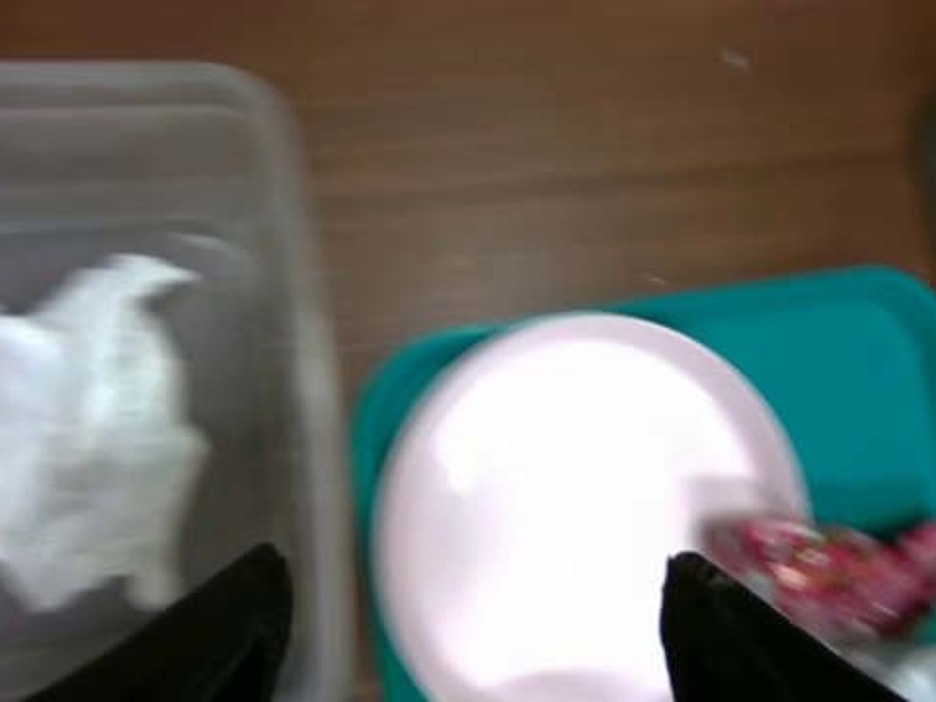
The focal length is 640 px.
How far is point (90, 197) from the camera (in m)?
0.25
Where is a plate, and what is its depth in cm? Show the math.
Position in the image: (591, 437)
Opposite edges: (375, 507), (806, 507)
Span in the image = 806 - 375 = 431 px
Actual span ~ 18.7 cm
Depth = focal length * actual span / span in the image = 640 * 18.7 / 431 = 27.8 cm
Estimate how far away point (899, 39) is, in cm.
35.0
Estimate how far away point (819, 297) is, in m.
0.31
